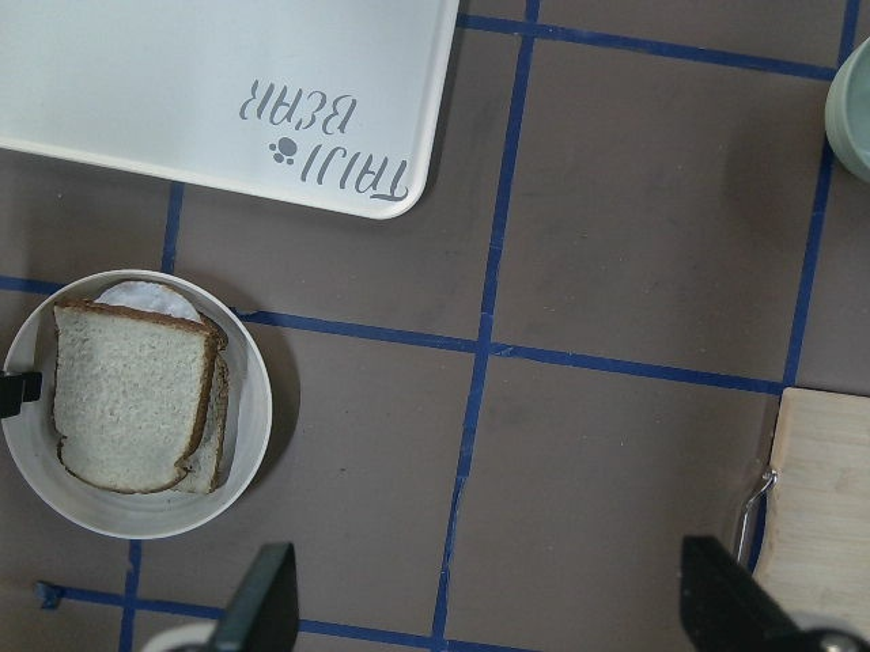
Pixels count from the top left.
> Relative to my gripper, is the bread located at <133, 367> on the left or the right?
Left.
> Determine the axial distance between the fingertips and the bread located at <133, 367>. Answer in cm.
~28.2 cm.
